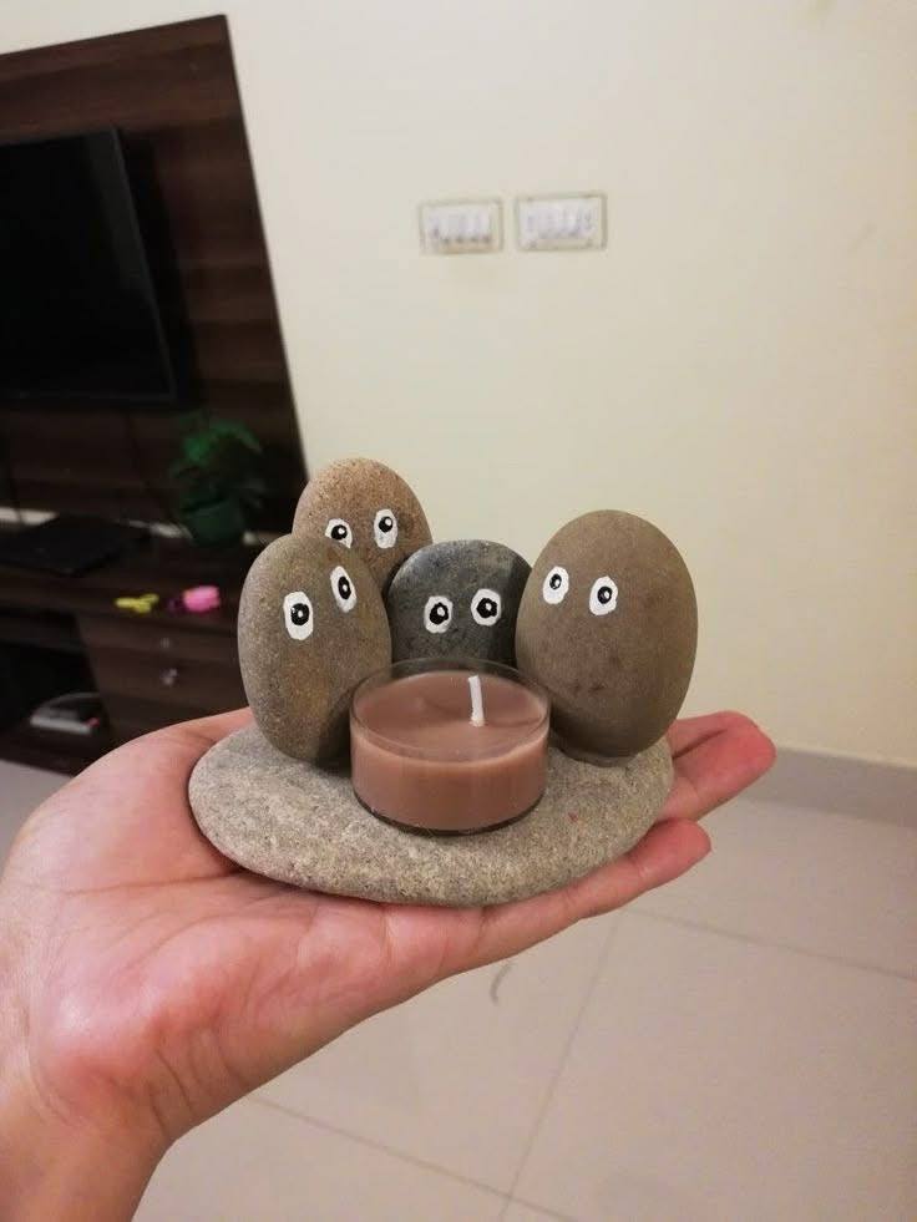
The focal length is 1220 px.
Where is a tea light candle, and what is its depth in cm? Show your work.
Pixel: (447, 745)
Edges: (350, 743), (545, 745)
Apparent span = sqrt((545 - 350)^2 + (745 - 743)^2) = 195 px
Physical span: about 3.9 cm
Distance = focal length * physical span / apparent span = 1220 * 3.9 / 195 = 24.4 cm
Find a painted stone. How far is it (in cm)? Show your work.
Pixel: (608, 632)
Edges: (608, 510), (611, 756)
Apparent span = sqrt((611 - 608)^2 + (756 - 510)^2) = 246 px
Physical span: about 5.0 cm
Distance = focal length * physical span / apparent span = 1220 * 5.0 / 246 = 24.8 cm
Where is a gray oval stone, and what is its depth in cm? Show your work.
Pixel: (308, 642)
Edges: (303, 759), (313, 539)
Apparent span = sqrt((313 - 303)^2 + (759 - 539)^2) = 220 px
Physical span: about 4.4 cm
Distance = focal length * physical span / apparent span = 1220 * 4.4 / 220 = 24.4 cm
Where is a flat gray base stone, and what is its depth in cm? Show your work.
Pixel: (410, 865)
Edges: (197, 820), (642, 835)
Apparent span = sqrt((642 - 197)^2 + (835 - 820)^2) = 445 px
Physical span: about 9.0 cm
Distance = focal length * physical span / apparent span = 1220 * 9.0 / 445 = 24.7 cm
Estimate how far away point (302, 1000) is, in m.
0.23
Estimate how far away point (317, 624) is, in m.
0.24
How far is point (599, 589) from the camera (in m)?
0.24
